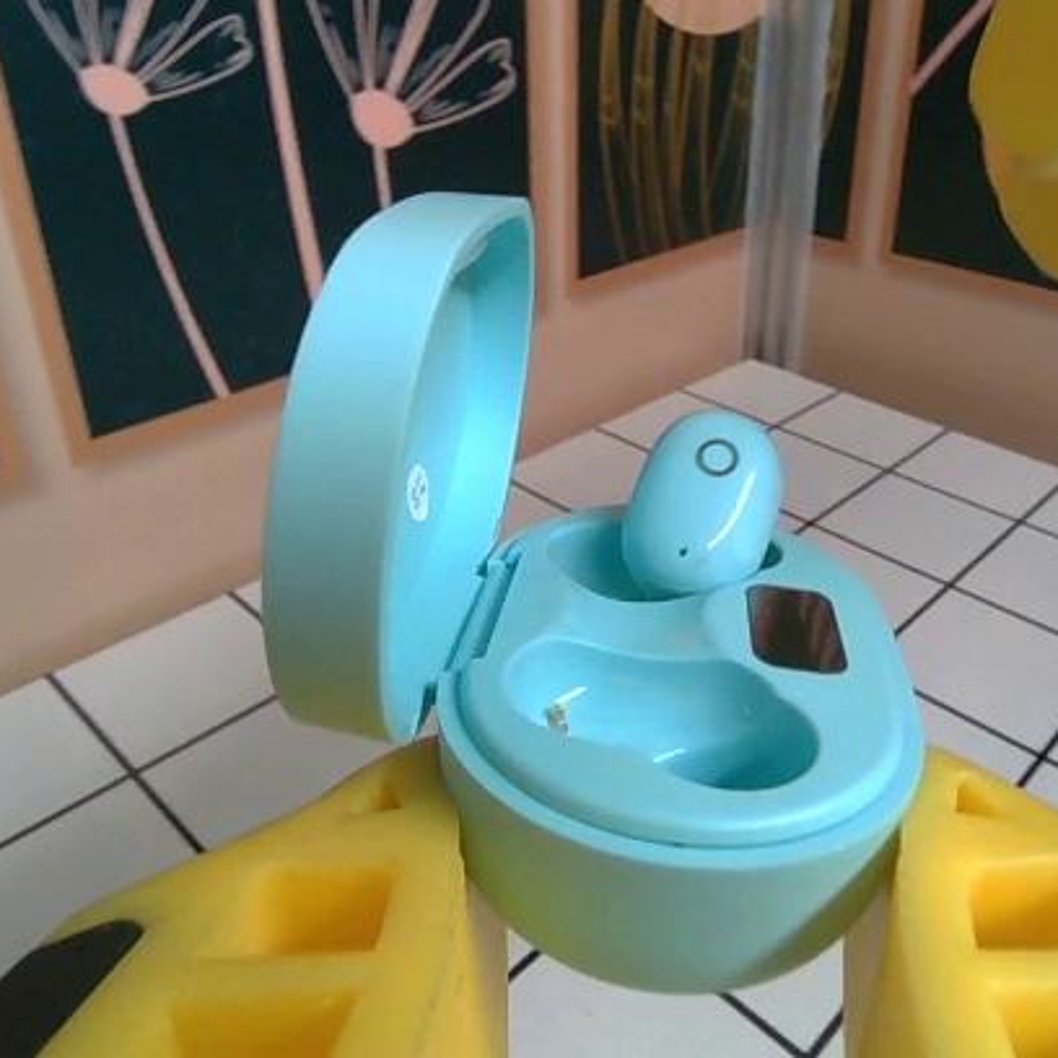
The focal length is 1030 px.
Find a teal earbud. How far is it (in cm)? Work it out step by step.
Pixel: (701, 514)
Edge pixels: (677, 595), (732, 414)
Size in the image = √((732 − 677)² + (595 − 414)²) = 189 px
Actual size ≈ 1.9 cm
Depth = focal length × actual size ÷ size in the image = 1030 × 1.9 ÷ 189 = 10.4 cm
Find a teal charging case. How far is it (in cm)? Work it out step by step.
Pixel: (680, 836)
Edge pixels: (302, 339), (836, 939)
Size in the image = √((836 − 302)² + (939 − 339)²) = 803 px
Actual size ≈ 5.6 cm
Depth = focal length × actual size ÷ size in the image = 1030 × 5.6 ÷ 803 = 7.2 cm
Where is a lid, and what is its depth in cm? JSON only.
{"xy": [408, 377], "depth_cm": 6.3}
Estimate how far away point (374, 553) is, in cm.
6.3
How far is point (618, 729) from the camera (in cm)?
8.6
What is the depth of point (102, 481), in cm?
52.6
